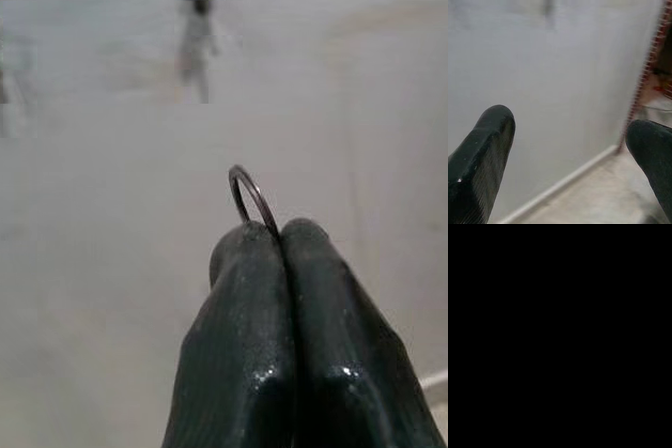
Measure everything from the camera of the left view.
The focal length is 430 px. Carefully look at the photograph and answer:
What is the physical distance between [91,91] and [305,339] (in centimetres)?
53.4

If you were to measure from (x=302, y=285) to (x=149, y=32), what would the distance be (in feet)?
1.694

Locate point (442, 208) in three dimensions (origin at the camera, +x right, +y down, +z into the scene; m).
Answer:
(0.396, -0.029, 0.766)

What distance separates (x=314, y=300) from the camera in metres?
0.067

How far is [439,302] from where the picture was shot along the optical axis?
833 millimetres

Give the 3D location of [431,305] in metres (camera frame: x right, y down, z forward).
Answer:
(0.407, 0.159, 0.831)

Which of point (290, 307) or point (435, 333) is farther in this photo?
point (435, 333)

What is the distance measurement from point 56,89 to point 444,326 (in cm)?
81.7

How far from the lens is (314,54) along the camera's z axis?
1.867ft

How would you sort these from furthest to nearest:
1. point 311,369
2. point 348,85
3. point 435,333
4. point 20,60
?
point 435,333 > point 348,85 > point 20,60 > point 311,369

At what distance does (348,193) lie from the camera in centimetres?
68.8

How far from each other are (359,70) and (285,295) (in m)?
0.598

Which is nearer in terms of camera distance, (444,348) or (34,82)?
(34,82)

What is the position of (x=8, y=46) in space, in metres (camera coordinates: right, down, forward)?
(-0.243, -0.200, 0.493)

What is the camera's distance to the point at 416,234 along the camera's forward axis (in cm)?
77.2

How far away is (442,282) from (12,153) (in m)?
0.764

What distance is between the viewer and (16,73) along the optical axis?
507 mm

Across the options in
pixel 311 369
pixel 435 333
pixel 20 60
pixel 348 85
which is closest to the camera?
pixel 311 369

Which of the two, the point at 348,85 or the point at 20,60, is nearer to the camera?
the point at 20,60

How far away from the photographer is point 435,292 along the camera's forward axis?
821 millimetres

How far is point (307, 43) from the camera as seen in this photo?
56.0 cm

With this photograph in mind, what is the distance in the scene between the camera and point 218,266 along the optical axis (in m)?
0.083

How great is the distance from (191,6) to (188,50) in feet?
0.162
